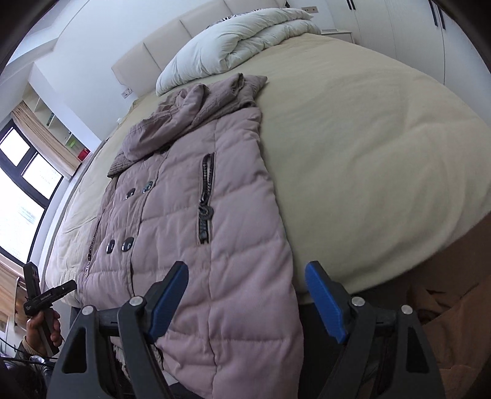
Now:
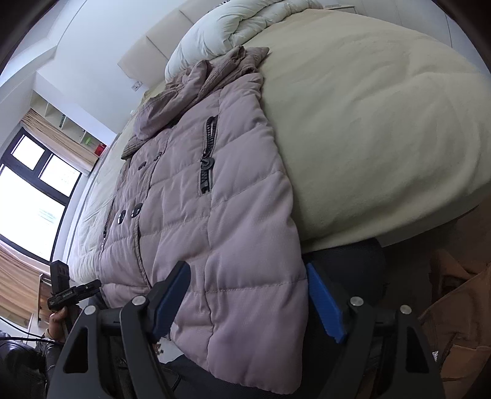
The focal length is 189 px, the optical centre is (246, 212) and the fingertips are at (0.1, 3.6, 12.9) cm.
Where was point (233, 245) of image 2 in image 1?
[237, 304]
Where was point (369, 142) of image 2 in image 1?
[364, 209]
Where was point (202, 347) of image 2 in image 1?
[206, 383]
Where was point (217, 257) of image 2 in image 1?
[221, 313]
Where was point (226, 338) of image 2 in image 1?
[233, 378]
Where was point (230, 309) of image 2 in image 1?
[235, 355]
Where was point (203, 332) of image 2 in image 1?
[207, 371]
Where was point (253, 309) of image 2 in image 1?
[258, 358]
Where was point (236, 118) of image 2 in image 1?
[237, 168]
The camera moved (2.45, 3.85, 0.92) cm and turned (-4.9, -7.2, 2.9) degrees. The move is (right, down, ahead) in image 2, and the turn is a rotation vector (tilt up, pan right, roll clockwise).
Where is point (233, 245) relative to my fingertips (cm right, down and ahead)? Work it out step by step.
Same point in image 1: (237, 304)
Lens distortion: too large to triangulate
Depth by eye ≈ 13.8 cm
Right of the camera = (x − centre x) × depth / focal length = (233 − 246) × 13.8 / 189 = -0.9 cm
Down from the camera = (y − centre y) × depth / focal length = (245 − 212) × 13.8 / 189 = 2.4 cm
Offset = (right, down, depth) − fingertips = (-0.9, 2.4, 13.8) − (0.1, 3.6, 12.9) = (-1.0, -1.2, 0.9) cm
Is that point where the fingertips would close? maybe
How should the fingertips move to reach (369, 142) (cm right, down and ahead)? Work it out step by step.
Same point in image 1: (364, 209)
Lens distortion: too large to triangulate
Depth by eye ≈ 13.0 cm
Right of the camera ≈ 10.8 cm
Down from the camera ≈ -6.1 cm
Offset = (right, down, depth) − fingertips = (10.8, -6.1, 13.0) − (0.1, 3.6, 12.9) = (10.7, -9.7, 0.1) cm
Is that point where the fingertips would close? no
